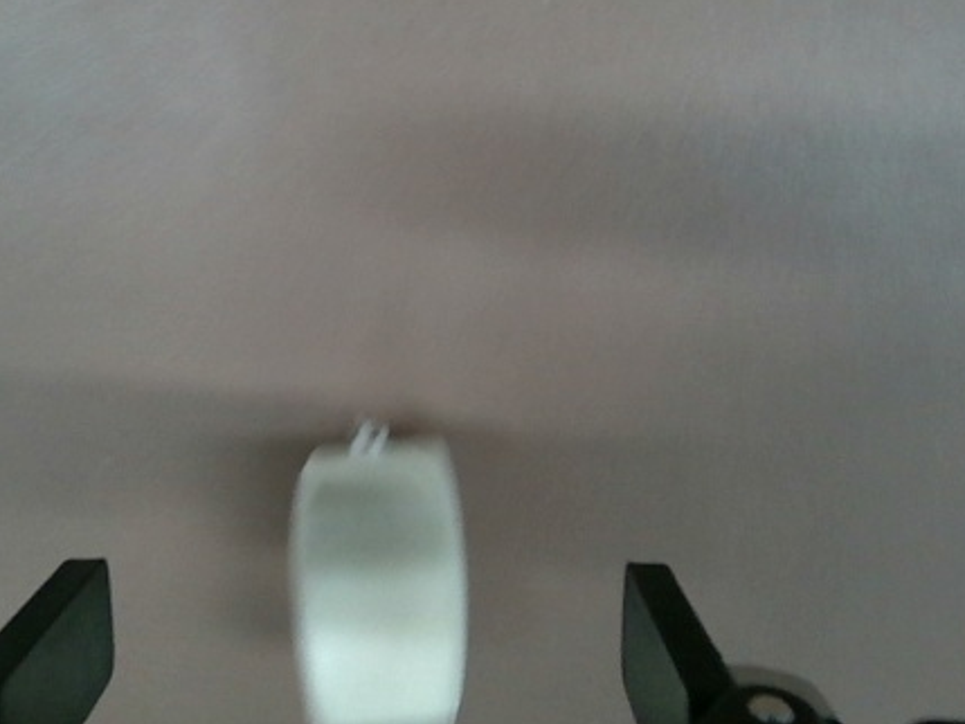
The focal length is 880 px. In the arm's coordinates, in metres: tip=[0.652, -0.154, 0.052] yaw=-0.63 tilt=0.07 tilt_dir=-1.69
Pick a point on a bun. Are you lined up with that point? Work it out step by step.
Bun: pixel (381, 590)
Spot straight below the gripper: (369, 558)
Gap right in the picture: about 0.003 m
Gap up in the picture: about -0.007 m
Picture right, in the arm's axes = (cos(yaw), sin(yaw)) = (cos(-0.63), sin(-0.63)) = (0.808, -0.589)
Picture up, in the arm's axes = (-sin(yaw), cos(yaw)) = (0.589, 0.808)
Move = gap right * picture right + gap up * picture up = 0.003 * (0.808, -0.589) + (-0.007) * (0.589, 0.808) = (-0.002, -0.007) m
Target = tip + move = (0.652, -0.154) + (-0.002, -0.007) = (0.650, -0.161) m
Length of the move = sqrt((-0.002)^2 + (-0.007)^2) = 0.007 m
Lined up (within 0.02 m)? 0.007 < 0.02, so yes
